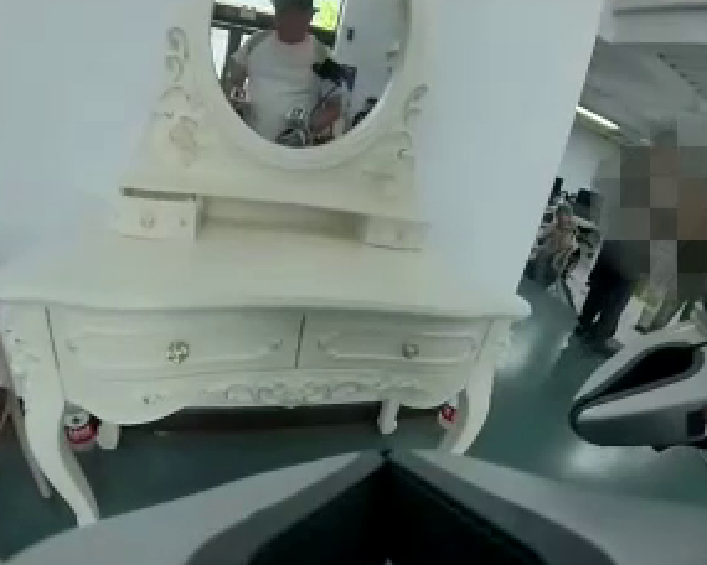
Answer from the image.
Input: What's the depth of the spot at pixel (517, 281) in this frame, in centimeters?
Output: 139.6 cm
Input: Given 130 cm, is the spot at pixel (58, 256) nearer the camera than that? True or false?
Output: true
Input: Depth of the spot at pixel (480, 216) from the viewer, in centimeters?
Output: 119.6 cm
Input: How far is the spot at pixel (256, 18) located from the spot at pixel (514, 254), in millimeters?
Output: 1138 mm
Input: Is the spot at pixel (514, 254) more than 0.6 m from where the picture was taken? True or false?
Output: true
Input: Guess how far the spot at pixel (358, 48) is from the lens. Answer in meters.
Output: 0.870 m
